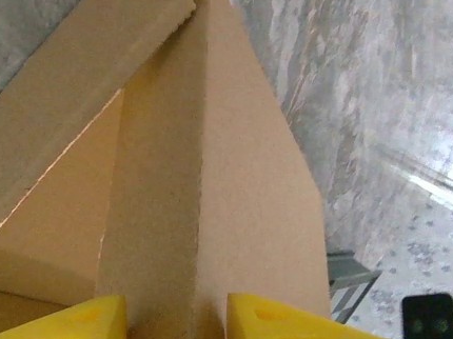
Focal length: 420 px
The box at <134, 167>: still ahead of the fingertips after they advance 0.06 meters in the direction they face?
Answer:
No.
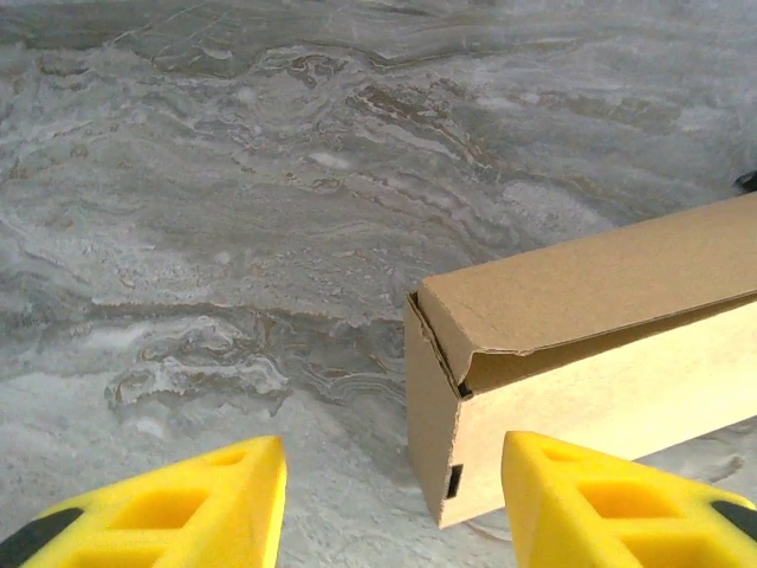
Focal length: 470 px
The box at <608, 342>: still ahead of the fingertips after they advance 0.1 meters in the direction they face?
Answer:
No.
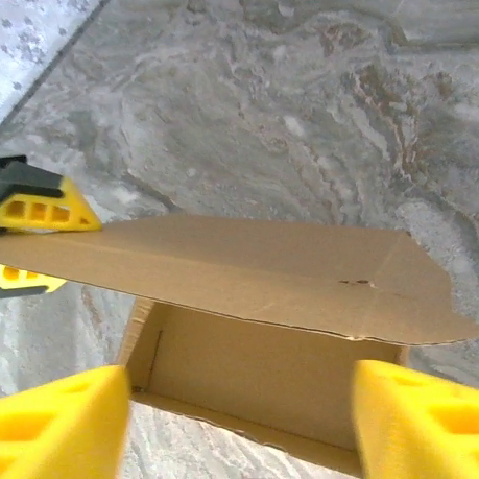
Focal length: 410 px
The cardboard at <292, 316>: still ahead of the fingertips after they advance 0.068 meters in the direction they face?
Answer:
No.
